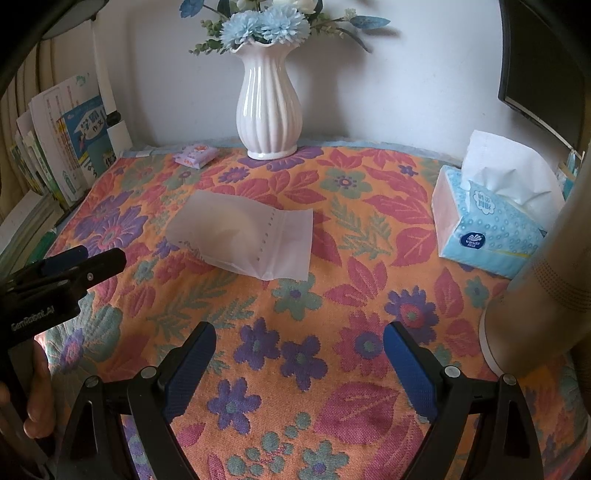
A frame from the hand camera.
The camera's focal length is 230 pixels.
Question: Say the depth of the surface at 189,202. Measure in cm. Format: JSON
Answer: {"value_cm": 15.9}

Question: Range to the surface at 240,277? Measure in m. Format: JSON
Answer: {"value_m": 0.159}

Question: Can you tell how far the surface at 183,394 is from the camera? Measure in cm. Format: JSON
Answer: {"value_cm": 6.7}

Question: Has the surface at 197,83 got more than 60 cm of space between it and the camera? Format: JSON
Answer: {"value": false}

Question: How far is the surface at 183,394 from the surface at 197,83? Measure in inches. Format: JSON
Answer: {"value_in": 18.4}

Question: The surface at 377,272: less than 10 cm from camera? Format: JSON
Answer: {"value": false}

